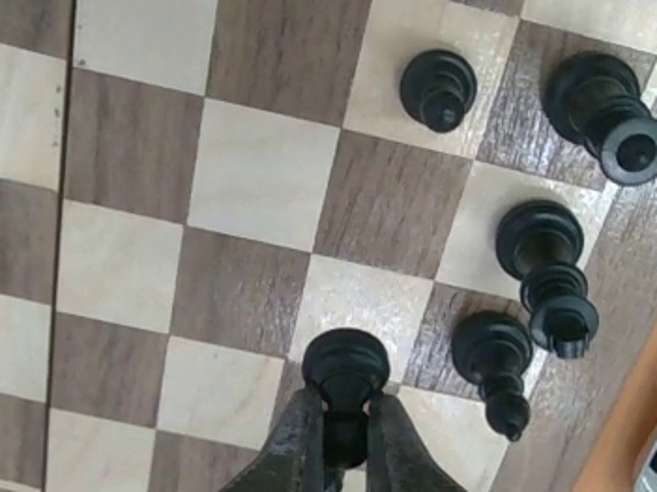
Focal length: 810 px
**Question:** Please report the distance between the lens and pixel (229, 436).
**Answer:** 0.215 m.

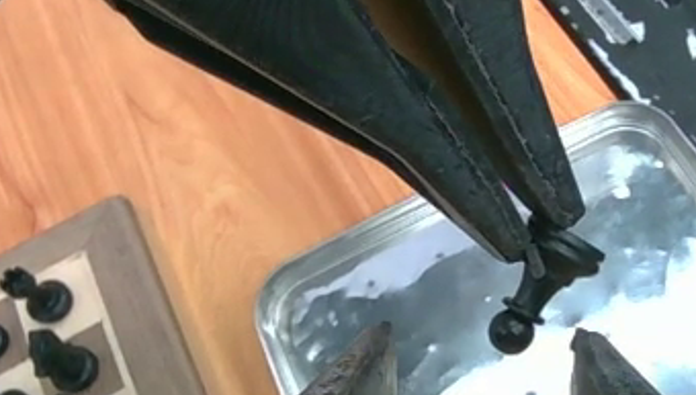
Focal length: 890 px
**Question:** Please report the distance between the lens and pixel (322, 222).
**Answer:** 0.385 m.

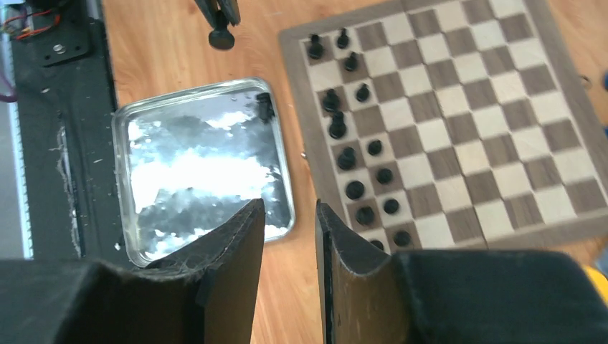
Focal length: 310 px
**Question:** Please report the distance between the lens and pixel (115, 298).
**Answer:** 0.038 m.

